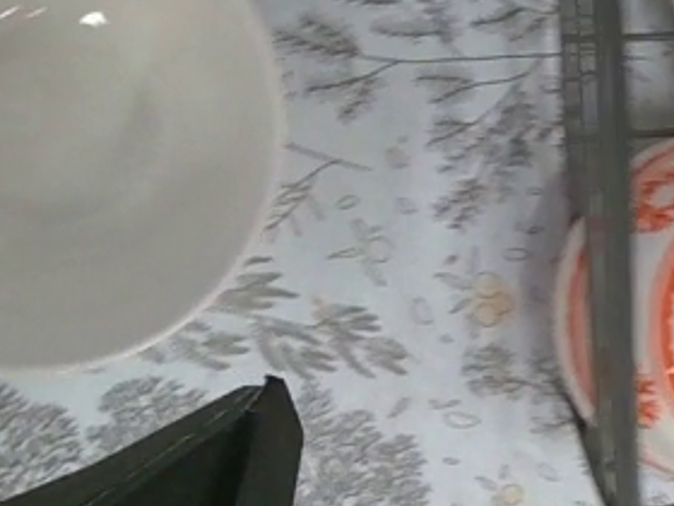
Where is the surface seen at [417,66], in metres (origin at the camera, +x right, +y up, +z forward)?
(0.026, 0.058, 0.329)

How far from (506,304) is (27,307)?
0.467 ft

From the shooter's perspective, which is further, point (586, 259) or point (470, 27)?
point (470, 27)

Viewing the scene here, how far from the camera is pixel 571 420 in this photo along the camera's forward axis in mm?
348

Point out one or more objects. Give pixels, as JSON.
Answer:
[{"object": "dark wire dish rack", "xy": [590, 42]}]

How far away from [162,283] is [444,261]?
0.097 meters

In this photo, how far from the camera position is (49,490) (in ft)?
0.368

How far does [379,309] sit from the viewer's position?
1.104 ft

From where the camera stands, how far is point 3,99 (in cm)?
31.9

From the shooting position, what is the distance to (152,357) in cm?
33.2

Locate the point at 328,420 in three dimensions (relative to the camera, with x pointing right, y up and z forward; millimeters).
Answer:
(-1, -53, 339)

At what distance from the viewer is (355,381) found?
338 mm

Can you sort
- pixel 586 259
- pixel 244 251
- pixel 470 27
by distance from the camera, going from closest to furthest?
pixel 244 251 < pixel 586 259 < pixel 470 27

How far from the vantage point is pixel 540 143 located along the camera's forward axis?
0.335 metres

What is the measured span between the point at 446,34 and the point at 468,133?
0.032 meters

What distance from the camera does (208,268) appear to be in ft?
0.887

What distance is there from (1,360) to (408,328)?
0.122 metres

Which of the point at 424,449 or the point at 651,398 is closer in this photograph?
the point at 651,398
